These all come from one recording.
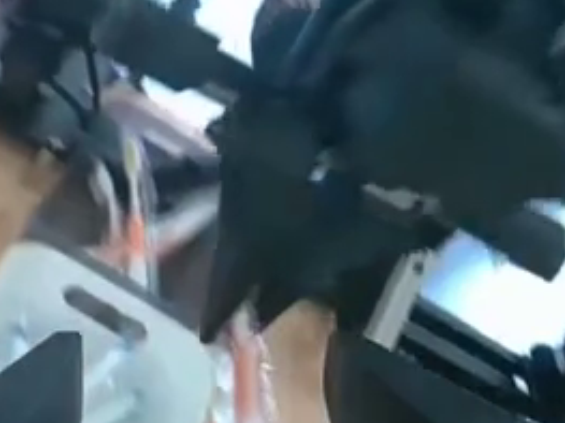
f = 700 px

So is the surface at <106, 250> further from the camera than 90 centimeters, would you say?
nope
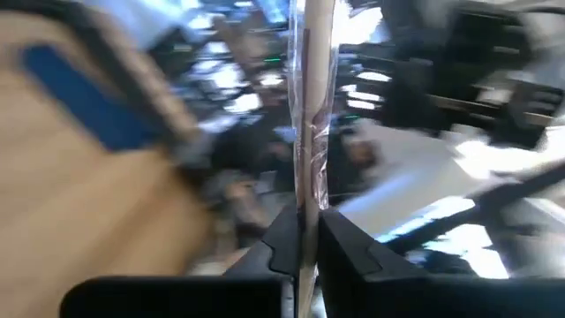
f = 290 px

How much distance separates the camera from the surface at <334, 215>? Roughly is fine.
9 centimeters
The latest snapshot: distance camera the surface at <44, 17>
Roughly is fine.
46 centimeters
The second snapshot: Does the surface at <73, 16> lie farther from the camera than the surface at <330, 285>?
yep
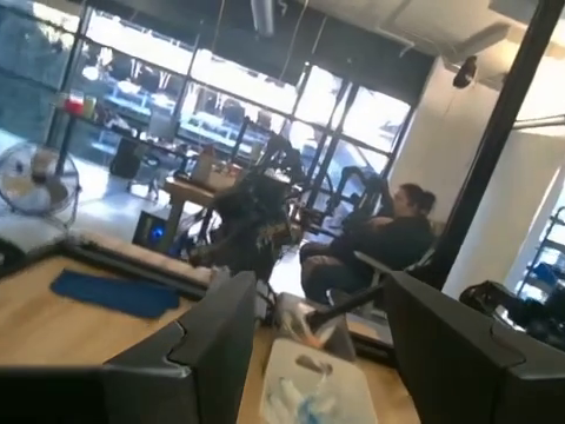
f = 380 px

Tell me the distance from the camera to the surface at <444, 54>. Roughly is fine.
429 centimeters
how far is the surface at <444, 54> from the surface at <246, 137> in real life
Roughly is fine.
244 centimeters
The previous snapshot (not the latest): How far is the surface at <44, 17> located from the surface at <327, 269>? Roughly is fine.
61 centimeters
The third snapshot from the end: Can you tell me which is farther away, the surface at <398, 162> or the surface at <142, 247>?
the surface at <142, 247>
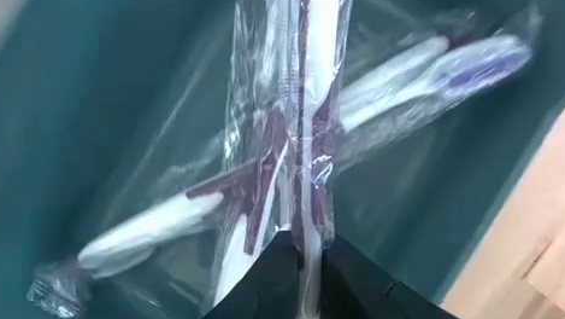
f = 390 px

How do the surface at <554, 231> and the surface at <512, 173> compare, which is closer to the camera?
the surface at <512, 173>
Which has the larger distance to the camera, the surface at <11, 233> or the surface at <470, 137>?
the surface at <470, 137>
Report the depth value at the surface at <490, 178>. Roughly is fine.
13 centimeters
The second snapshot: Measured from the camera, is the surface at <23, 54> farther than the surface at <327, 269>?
yep
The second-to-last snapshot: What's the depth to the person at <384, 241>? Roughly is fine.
236 centimeters
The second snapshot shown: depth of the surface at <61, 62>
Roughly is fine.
44 centimeters
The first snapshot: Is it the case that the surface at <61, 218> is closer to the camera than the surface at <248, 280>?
nope
